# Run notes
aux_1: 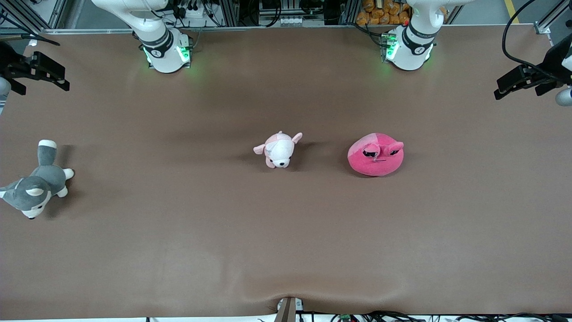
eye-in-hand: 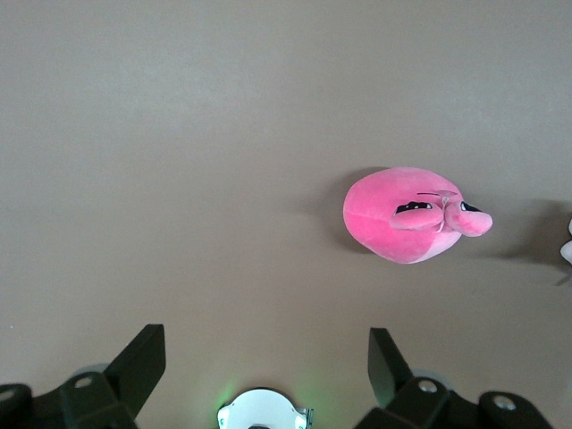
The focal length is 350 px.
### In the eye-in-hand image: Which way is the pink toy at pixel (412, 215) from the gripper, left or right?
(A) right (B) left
A

